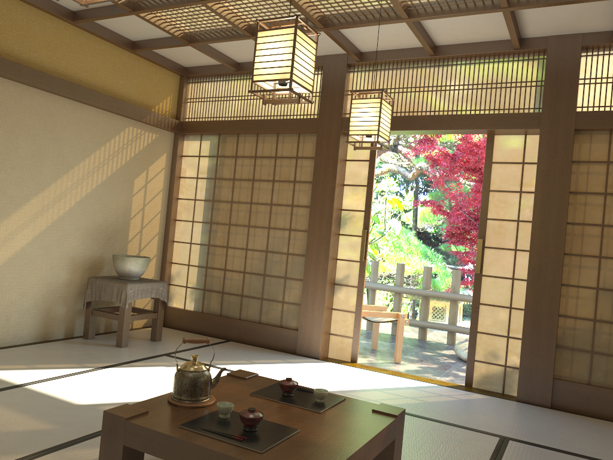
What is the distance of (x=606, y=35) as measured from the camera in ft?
13.7

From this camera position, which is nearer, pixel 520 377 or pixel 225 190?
pixel 520 377

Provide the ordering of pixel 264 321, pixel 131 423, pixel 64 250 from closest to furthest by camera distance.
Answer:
1. pixel 131 423
2. pixel 64 250
3. pixel 264 321

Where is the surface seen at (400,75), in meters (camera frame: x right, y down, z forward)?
(0.89, -1.46, 5.02)

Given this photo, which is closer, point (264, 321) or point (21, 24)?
point (21, 24)

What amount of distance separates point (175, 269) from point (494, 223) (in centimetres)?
355

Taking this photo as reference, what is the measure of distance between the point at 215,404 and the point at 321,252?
2850 millimetres

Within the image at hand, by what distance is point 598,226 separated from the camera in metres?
4.19

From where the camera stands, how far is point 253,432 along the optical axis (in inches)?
84.4

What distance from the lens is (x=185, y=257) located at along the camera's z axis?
6.09 metres

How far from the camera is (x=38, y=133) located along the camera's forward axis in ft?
15.2

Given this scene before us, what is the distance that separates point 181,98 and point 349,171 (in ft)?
7.36

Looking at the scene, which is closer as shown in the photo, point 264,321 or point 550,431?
point 550,431

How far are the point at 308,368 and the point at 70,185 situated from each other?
279 cm

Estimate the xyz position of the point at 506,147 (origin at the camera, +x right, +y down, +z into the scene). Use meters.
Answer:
(1.75, -0.72, 4.65)

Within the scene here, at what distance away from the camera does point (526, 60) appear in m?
4.51

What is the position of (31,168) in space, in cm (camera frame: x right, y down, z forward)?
(-239, -54, 462)

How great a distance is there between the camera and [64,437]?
2.76m

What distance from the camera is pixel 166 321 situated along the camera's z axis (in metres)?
6.10

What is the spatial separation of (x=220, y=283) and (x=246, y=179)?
118 centimetres

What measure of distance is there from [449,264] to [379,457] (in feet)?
28.3

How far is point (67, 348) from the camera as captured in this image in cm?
463

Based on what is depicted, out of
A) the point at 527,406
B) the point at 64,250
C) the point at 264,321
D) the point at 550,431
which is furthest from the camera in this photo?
the point at 264,321
